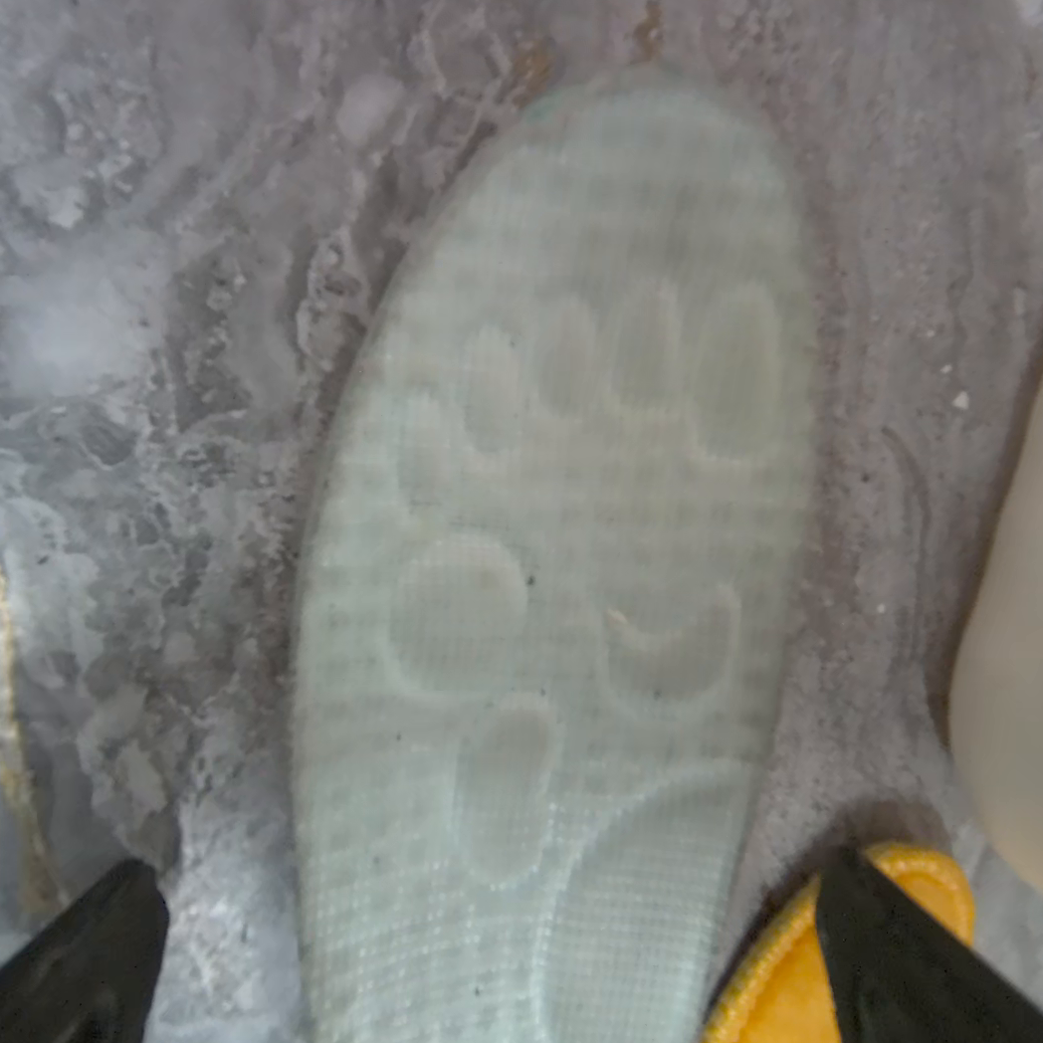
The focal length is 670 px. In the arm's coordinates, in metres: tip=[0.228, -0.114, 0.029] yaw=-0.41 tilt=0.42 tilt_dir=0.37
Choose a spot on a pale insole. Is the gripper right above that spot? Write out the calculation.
Pale insole: pixel (544, 564)
Spot straight below the gripper: (456, 805)
Gap right in the image ≈ 0.015 m
Gap up in the image ≈ 0.037 m
Image right, in the arm's axes = (cos(yaw), sin(yaw)) = (cos(-0.41), sin(-0.41)) = (0.917, -0.399)
Image up, in the arm's axes = (-sin(yaw), cos(yaw)) = (0.399, 0.917)
Move = gap right × image right + gap up × image up = 0.015 × (0.917, -0.399) + 0.037 × (0.399, 0.917) = (0.029, 0.028) m
Target = tip + move = (0.228, -0.114) + (0.029, 0.028) = (0.257, -0.086) m
Length of the move = √(0.029² + 0.028²) = 0.040 m
Lined up (within 0.02 m)? 0.040 ≥ 0.02, so no
